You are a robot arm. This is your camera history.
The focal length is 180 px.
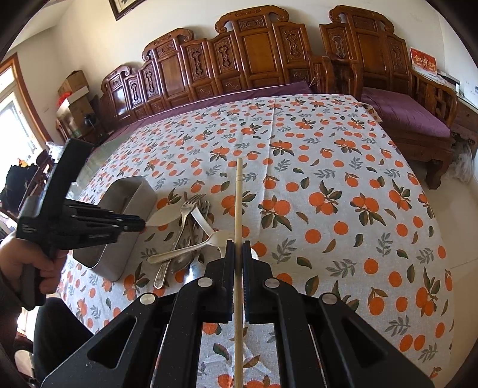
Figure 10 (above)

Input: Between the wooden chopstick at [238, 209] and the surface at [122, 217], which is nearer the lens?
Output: the wooden chopstick at [238, 209]
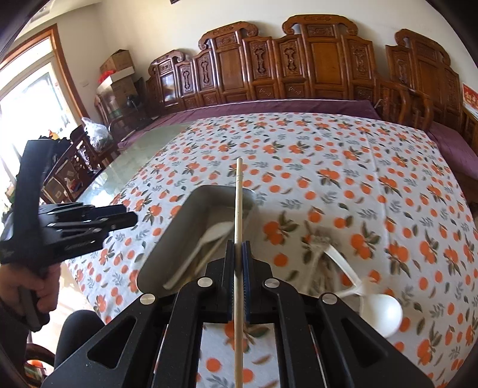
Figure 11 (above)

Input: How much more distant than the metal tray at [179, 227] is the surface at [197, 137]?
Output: 33.8 cm
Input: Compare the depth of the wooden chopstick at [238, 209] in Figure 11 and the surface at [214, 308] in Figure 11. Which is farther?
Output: the wooden chopstick at [238, 209] in Figure 11
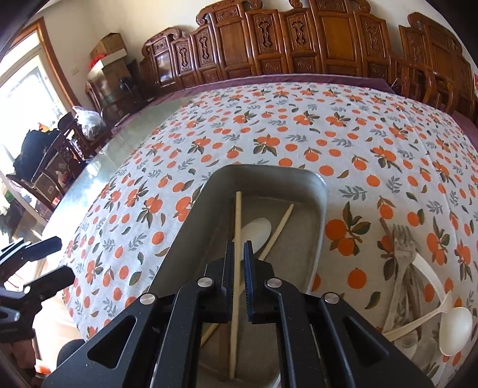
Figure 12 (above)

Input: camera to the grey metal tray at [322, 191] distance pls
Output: 15.9 cm
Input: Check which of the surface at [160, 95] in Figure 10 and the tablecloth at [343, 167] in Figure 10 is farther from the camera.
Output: the surface at [160, 95] in Figure 10
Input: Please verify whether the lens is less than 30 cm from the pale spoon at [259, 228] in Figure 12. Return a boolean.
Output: true
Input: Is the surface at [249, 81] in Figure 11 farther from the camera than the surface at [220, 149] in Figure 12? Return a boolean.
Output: true
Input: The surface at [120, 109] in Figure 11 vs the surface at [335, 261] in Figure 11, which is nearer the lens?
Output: the surface at [335, 261] in Figure 11
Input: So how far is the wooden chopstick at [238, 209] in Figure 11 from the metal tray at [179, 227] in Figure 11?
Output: 18.5 cm
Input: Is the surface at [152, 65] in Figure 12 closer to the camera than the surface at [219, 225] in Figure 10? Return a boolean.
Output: false
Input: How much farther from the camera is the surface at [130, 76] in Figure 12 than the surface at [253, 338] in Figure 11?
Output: 111.9 cm
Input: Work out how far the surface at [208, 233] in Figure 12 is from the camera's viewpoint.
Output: 20.4 cm
